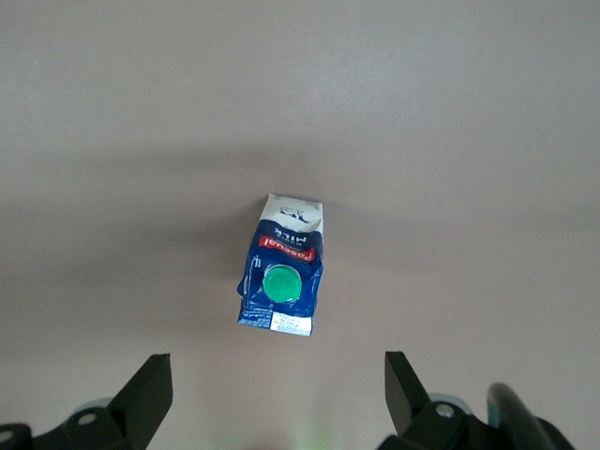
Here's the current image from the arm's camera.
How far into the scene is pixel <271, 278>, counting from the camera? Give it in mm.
319mm
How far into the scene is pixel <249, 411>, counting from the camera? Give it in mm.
617mm
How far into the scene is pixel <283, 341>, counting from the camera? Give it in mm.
575mm
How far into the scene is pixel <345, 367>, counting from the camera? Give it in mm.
591mm
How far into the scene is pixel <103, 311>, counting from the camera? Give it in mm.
556mm
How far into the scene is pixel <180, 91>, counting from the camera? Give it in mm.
462mm
